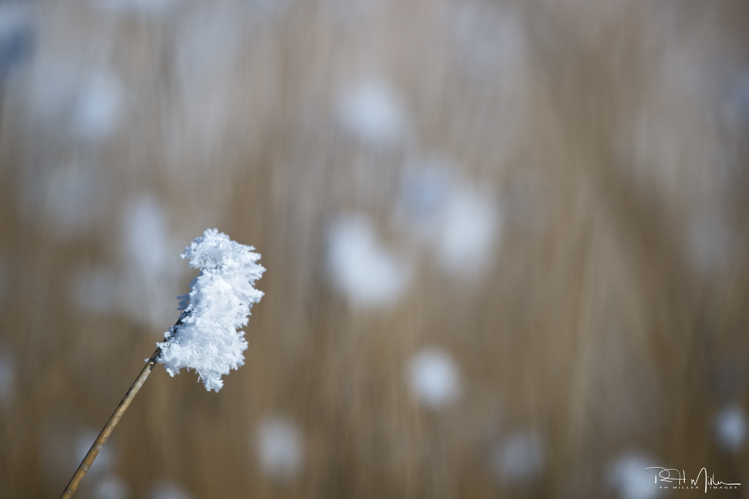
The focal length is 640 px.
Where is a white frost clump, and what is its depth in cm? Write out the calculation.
Pixel: (213, 310)
Edge pixels: (199, 378), (230, 241)
Apparent size = sqrt((230 - 199)**2 + (378 - 241)**2) = 140 px
Actual size ~ 4.0 cm
Distance = focal length * actual size / apparent size = 640 * 4.0 / 140 = 18.3 cm
